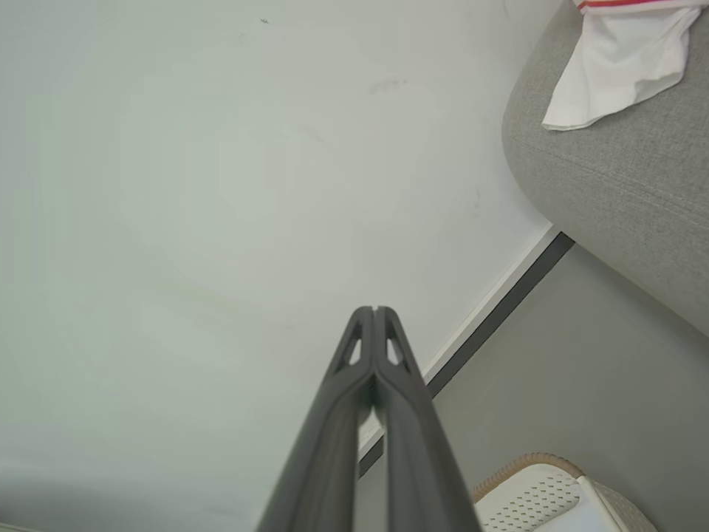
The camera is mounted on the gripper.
Question: Is point column 477, row 363 nearer to the camera than point column 510, row 511, or the other way round?
a) point column 477, row 363
b) point column 510, row 511
Answer: b

Question: So how much further back is point column 138, row 506 than point column 120, row 259, then?
a) 0.153 metres
b) 0.274 metres
Answer: b

Question: Which one's further back, point column 599, row 28 or point column 85, row 128?
a) point column 85, row 128
b) point column 599, row 28
Answer: a

Question: Need depth of point column 52, row 53 from the camera.
a) 0.465 metres
b) 0.263 metres
c) 0.821 metres
d) 1.452 metres
Answer: a

Question: What is the distance between point column 120, row 259 and point column 510, row 511, measured point to point?
a) 1.123 metres
b) 0.238 metres
c) 0.399 metres
d) 0.669 metres
Answer: d

